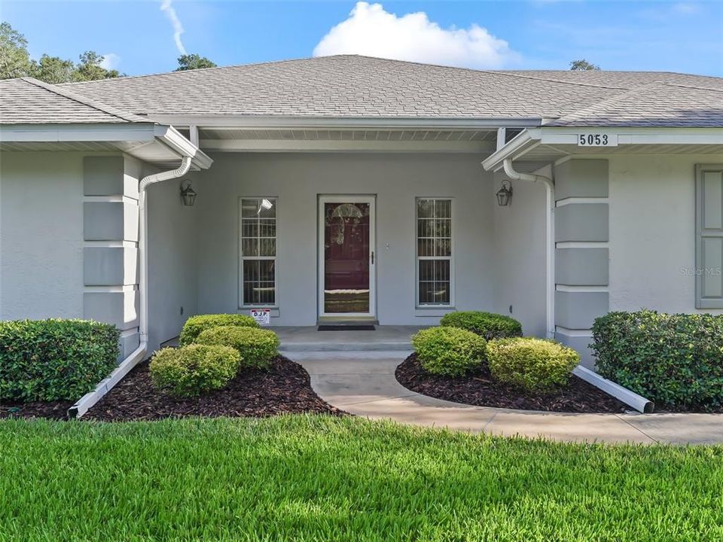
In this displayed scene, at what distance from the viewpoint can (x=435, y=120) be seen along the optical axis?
22.1 feet

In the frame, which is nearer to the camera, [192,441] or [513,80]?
[192,441]

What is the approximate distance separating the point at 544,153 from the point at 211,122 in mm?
4266

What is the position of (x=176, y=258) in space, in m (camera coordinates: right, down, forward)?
(-2.90, -0.20, 8.00)

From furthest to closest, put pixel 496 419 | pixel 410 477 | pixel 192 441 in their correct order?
pixel 496 419
pixel 192 441
pixel 410 477

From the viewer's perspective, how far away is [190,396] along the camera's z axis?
4.94m

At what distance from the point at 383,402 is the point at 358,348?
7.17 feet

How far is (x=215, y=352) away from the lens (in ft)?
16.7

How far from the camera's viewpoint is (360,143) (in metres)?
7.51

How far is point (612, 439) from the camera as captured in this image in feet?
13.2

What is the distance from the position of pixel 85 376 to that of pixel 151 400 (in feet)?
2.23

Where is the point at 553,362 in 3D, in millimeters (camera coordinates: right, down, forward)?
(1884, 896, 4992)

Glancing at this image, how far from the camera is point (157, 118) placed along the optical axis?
6809mm

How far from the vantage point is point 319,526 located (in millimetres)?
2570

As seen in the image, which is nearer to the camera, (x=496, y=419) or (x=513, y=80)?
(x=496, y=419)

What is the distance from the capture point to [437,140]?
24.7 feet

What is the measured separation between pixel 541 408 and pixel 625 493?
1913 mm

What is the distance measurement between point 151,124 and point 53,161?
1455 mm

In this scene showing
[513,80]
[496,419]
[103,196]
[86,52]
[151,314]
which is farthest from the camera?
[86,52]

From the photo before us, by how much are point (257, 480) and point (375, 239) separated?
649 cm

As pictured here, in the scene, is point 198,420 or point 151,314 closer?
point 198,420

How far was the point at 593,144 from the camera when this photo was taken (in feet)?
18.5

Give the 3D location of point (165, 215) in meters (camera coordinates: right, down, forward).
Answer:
(-2.87, -0.81, 7.46)
